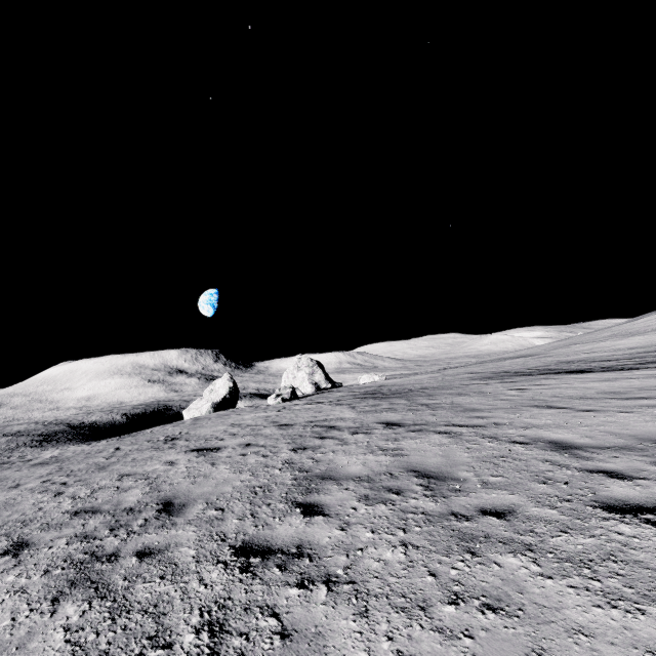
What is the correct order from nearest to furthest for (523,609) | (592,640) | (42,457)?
1. (592,640)
2. (523,609)
3. (42,457)

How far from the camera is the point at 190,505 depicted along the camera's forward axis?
5.17 metres

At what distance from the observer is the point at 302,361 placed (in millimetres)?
45000

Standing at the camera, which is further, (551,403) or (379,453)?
(551,403)

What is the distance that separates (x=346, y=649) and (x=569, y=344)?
41.5 meters

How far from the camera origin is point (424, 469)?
5387 millimetres

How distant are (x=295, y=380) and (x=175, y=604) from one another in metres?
41.0

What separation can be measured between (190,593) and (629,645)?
341cm

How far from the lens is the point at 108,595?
3207 mm

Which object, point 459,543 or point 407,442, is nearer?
point 459,543

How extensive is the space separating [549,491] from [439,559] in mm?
2031

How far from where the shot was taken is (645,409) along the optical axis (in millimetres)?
7344

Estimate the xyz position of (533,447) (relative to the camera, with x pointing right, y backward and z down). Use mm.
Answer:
(3644, -5816, 2118)

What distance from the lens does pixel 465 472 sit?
508 centimetres

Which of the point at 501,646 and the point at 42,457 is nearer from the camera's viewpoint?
the point at 501,646

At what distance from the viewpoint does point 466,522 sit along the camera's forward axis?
3688 millimetres

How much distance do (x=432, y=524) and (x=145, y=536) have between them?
3.69m

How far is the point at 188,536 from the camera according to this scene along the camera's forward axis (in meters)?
4.15

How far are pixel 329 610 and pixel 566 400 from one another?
31.4 feet

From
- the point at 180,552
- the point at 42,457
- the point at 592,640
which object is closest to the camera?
the point at 592,640

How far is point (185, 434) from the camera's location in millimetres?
14258

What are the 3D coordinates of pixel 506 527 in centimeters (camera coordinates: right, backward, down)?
(191, -350, 213)

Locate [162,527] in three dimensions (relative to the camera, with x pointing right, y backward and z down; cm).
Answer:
(-229, -453, 275)
